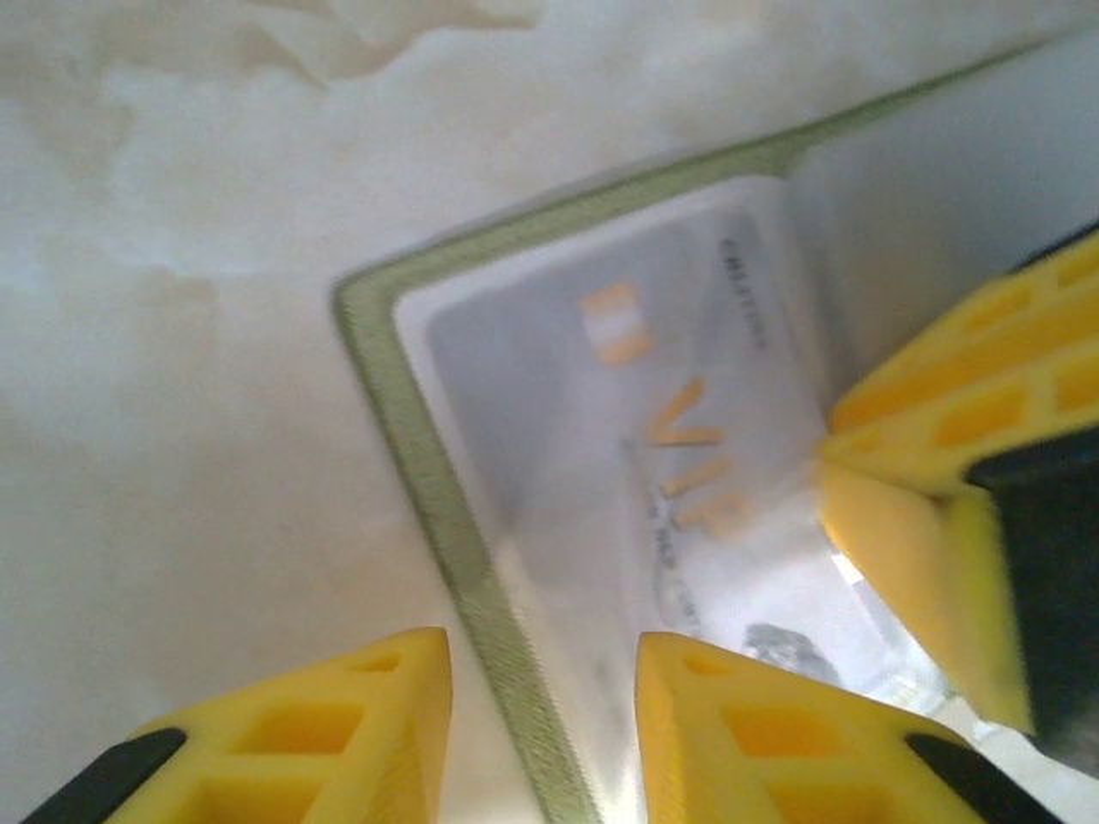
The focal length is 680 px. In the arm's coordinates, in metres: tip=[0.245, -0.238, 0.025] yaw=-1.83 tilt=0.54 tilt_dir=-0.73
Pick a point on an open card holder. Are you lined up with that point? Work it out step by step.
Open card holder: at (430, 498)
Spot straight below the gripper: (521, 636)
Gap right in the image ≈ -0.014 m
Gap up in the image ≈ 0.022 m
Image right, in the arm's axes = (cos(yaw), sin(yaw)) = (cos(-1.83), sin(-1.83)) = (-0.256, -0.967)
Image up, in the arm's axes = (-sin(yaw), cos(yaw)) = (0.967, -0.256)
Move = gap right * image right + gap up * image up = -0.014 * (-0.256, -0.967) + 0.022 * (0.967, -0.256) = (0.025, 0.008) m
Target = tip + move = (0.245, -0.238) + (0.025, 0.008) = (0.270, -0.230) m
Distance to move = sqrt(0.025^2 + 0.008^2) = 0.026 m
Lined up (within 0.02 m)? 0.026 >= 0.02, so no
